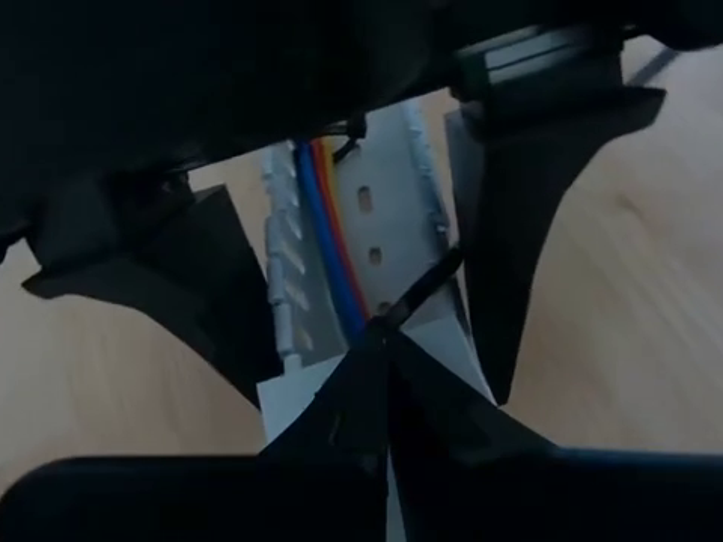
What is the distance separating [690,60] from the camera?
0.536 ft

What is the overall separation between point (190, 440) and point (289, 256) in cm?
7.7

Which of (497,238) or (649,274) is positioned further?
(649,274)

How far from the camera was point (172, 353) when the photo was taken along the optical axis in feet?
0.55

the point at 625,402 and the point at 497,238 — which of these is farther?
the point at 625,402

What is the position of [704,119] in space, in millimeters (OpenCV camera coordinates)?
(105, -46, 155)

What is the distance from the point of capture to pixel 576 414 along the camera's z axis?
13.4cm

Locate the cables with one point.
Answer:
[321, 226]

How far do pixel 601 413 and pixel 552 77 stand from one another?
92 mm

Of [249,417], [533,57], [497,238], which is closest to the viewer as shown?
[533,57]

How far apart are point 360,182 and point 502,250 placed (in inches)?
1.78

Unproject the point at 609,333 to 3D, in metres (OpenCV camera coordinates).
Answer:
(0.068, 0.017, 0.139)

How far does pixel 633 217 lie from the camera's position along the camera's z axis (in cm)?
15.0

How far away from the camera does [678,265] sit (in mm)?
142

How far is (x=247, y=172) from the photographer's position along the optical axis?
206mm

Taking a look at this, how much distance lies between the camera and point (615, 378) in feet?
0.44

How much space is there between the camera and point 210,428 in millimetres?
155

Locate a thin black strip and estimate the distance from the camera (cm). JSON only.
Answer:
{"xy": [427, 283], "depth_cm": 11.4}
